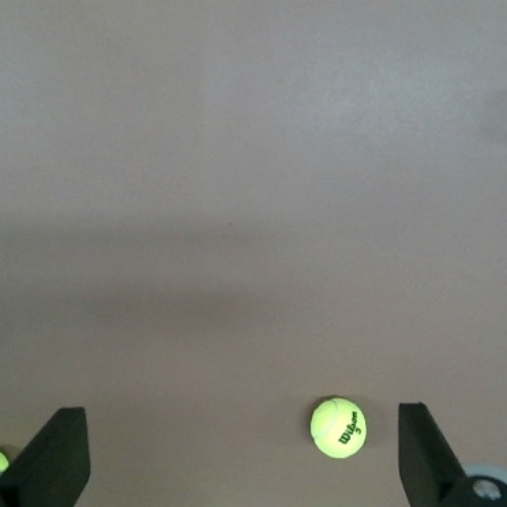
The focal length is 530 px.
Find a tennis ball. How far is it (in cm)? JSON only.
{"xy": [337, 419], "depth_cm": 62.8}
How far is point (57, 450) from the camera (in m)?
0.133
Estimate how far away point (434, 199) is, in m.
0.639
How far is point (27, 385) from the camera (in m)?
0.687
